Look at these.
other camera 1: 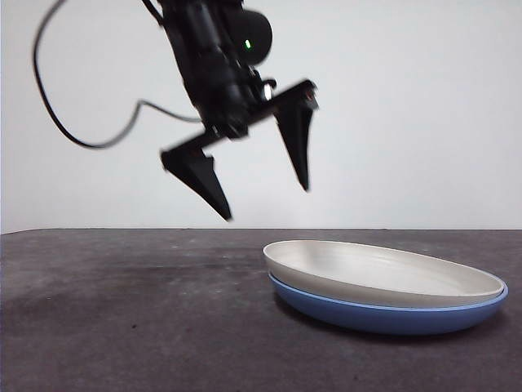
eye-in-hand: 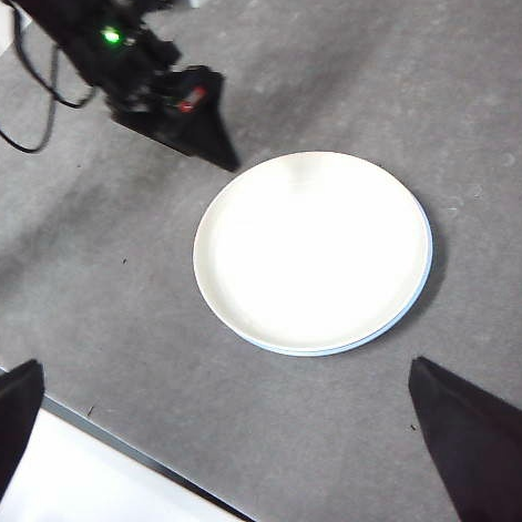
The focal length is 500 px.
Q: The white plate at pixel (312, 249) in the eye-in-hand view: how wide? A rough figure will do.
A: 8 inches
